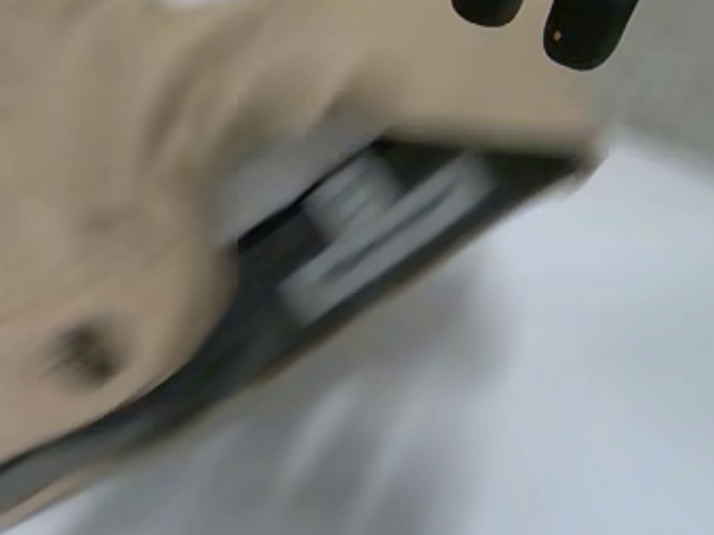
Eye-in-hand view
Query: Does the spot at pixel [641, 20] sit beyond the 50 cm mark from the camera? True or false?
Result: true
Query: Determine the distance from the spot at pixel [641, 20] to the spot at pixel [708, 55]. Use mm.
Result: about 54 mm
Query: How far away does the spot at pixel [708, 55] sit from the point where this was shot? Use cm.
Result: about 63.8 cm
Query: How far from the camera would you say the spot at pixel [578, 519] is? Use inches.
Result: about 11.3 in
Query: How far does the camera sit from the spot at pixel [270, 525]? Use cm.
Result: about 23.7 cm
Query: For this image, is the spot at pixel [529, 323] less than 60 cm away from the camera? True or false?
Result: true
